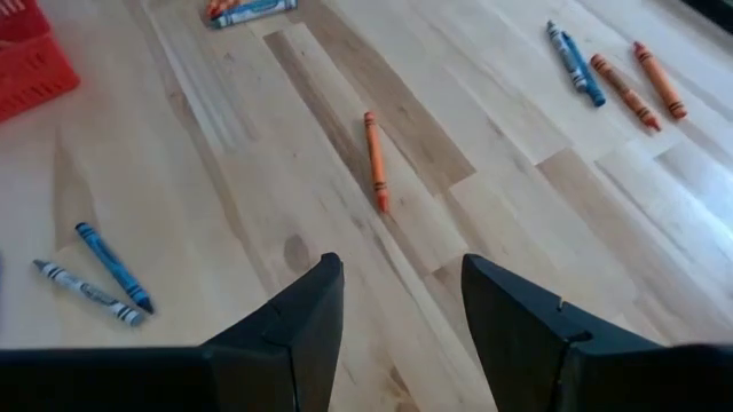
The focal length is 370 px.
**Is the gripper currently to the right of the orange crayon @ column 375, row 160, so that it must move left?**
Yes

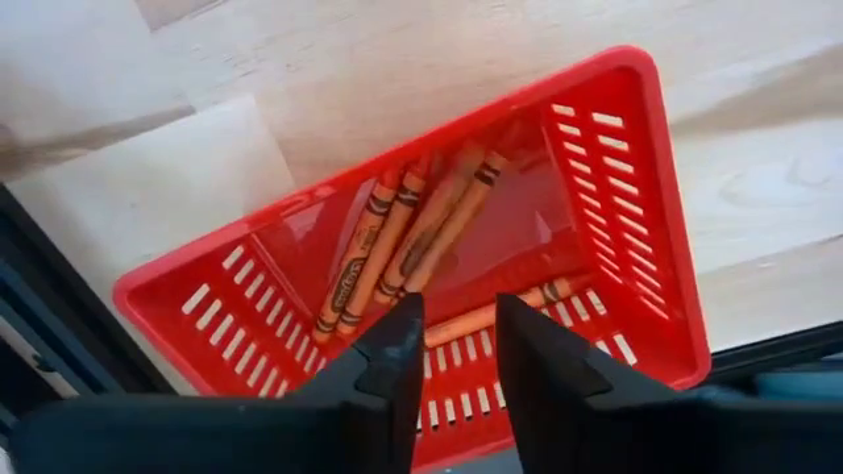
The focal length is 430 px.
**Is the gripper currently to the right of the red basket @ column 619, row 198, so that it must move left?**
No

